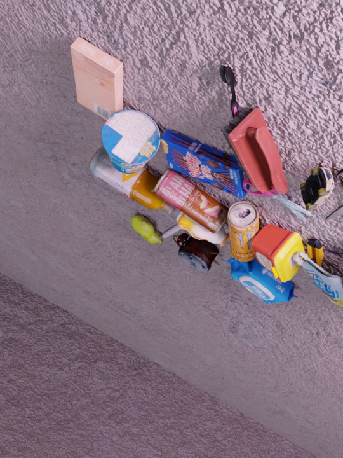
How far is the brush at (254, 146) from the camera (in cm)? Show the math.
Edges: (247, 113), (283, 194)
Physical size across the view ≈ 13.1 cm
Size in pixels = sqrt((283 - 247)^2 + (194 - 113)^2) = 89 px
Focal length ≈ 580 px
Distance = focal length * physical size / size in pixels = 580 * 13.1 / 89 = 85.4 cm
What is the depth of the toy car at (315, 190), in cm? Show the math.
Edges: (330, 170), (304, 205)
Physical size across the view ≈ 6.5 cm
Size in pixels = sqrt((330 - 304)^2 + (205 - 170)^2) = 44 px
Distance = focal length * physical size / size in pixels = 580 * 6.5 / 44 = 85.7 cm
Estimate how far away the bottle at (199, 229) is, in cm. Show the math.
Edges: (175, 219), (227, 239)
Physical size across the view ≈ 11.3 cm
Size in pixels = sqrt((227 - 175)^2 + (239 - 219)^2) = 56 px
Distance = focal length * physical size / size in pixels = 580 * 11.3 / 56 = 117.0 cm
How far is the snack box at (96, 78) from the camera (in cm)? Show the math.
Edges: (95, 46), (105, 119)
Physical size across the view ≈ 12.4 cm
Size in pixels = sqrt((105 - 95)^2 + (119 - 46)^2) = 74 px
Distance = focal length * physical size / size in pixels = 580 * 12.4 / 74 = 97.2 cm
